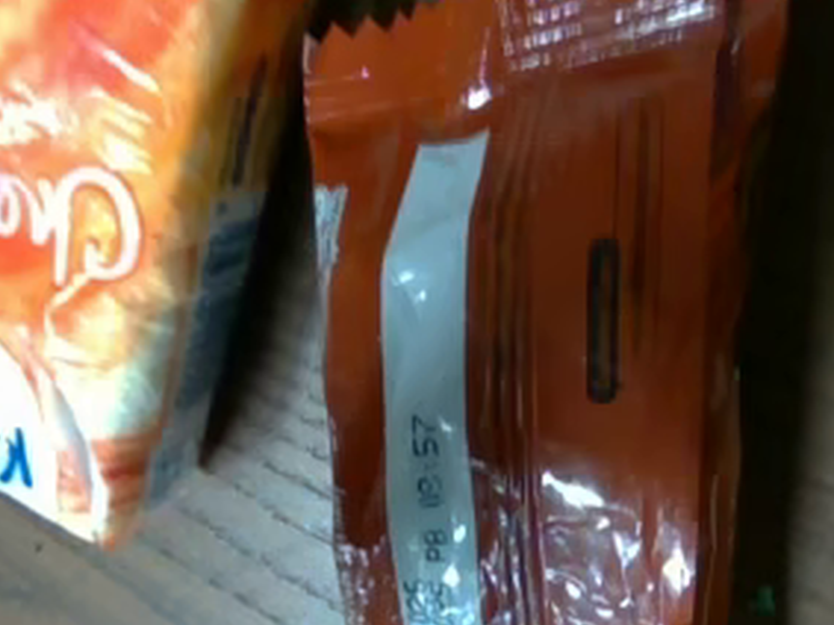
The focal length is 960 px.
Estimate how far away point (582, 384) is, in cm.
9.0
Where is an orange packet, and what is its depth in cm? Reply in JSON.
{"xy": [66, 42], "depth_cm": 9.9}
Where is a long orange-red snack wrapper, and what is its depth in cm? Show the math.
Pixel: (531, 125)
Edges: (334, 439), (735, 439)
Apparent span = 735 - 334 = 401 px
Actual span ≈ 4.0 cm
Depth = focal length · actual span / apparent span = 960 · 4.0 / 401 = 9.6 cm
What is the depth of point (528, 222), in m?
0.089
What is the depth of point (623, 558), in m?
0.094
